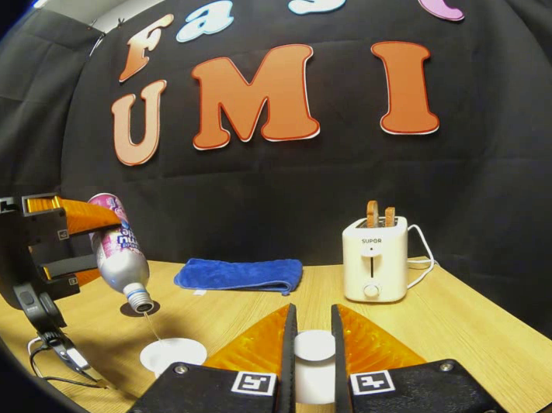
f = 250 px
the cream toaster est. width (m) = 0.118
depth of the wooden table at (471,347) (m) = 0.218
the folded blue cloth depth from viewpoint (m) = 0.604
